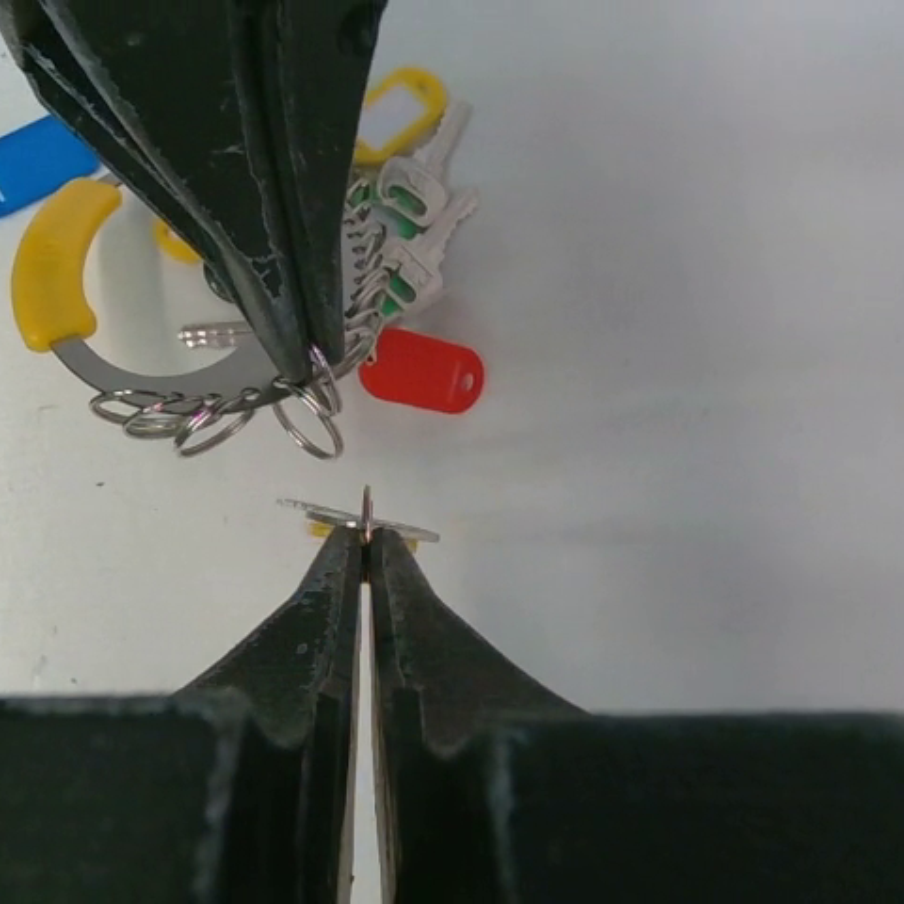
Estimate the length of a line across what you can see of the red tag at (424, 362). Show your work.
True size ≈ 2.2 cm
Edge pixels: (414, 405), (431, 338)
Size in the image = √((431 − 414)² + (405 − 338)²) = 69 px
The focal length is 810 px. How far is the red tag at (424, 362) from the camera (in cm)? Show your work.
Distance from the camera = focal length × true size ÷ size in the image = 810 × 2.2 ÷ 69 = 25.8 cm
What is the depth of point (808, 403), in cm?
29.1
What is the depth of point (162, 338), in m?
0.26
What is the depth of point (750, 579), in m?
0.28
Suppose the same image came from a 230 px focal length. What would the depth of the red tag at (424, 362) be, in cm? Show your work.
Distance from the camera = focal length × true size ÷ size in the image = 230 × 2.2 ÷ 69 = 7.3 cm
